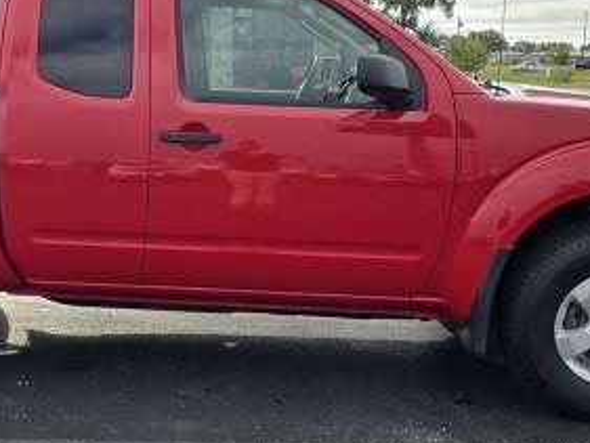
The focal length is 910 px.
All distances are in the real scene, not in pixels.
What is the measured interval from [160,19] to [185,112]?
445mm

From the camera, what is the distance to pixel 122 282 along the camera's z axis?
4068mm

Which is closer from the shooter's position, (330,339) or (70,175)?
(70,175)

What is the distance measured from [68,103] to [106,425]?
1.39 metres

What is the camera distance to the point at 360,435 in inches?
153

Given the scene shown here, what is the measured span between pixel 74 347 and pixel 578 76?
61.6 metres

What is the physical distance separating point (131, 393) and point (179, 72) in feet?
4.90

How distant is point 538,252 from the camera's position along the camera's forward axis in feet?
13.4

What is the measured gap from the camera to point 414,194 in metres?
3.96

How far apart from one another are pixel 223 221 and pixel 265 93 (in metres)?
0.59

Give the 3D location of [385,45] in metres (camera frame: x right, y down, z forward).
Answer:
(0.38, -0.76, 4.03)

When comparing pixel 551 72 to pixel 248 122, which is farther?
pixel 551 72

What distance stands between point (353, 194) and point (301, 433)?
1030mm

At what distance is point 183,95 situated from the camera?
12.8ft

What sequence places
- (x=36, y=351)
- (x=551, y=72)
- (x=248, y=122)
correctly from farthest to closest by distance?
1. (x=551, y=72)
2. (x=36, y=351)
3. (x=248, y=122)

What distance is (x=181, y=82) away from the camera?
392cm

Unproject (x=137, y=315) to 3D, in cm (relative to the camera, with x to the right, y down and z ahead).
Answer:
(-96, 58, 549)

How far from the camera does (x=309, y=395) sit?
431 cm

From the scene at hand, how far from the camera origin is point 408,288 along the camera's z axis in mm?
4088

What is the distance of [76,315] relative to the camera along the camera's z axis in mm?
5397

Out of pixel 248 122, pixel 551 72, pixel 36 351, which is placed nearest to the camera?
pixel 248 122

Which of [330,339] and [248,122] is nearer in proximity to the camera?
[248,122]

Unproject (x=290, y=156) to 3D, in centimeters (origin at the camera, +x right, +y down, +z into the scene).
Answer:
(-2, -28, 388)
